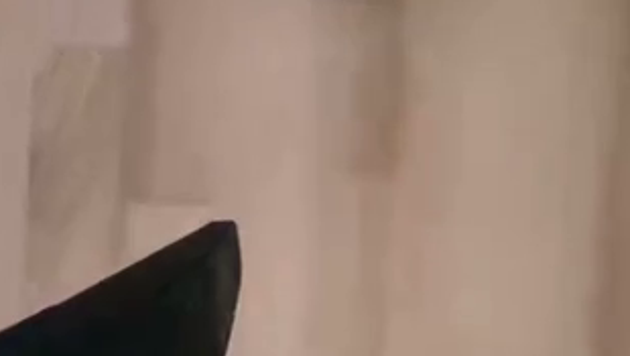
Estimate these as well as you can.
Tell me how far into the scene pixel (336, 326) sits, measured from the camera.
35.6 cm.
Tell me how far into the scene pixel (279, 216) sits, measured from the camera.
35.3 cm.
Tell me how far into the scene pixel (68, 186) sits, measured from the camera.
35.9 cm.
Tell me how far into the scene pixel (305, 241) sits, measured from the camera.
35.3 cm.
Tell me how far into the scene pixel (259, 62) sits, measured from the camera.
34.6 cm.
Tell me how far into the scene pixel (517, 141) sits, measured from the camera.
34.1 cm.
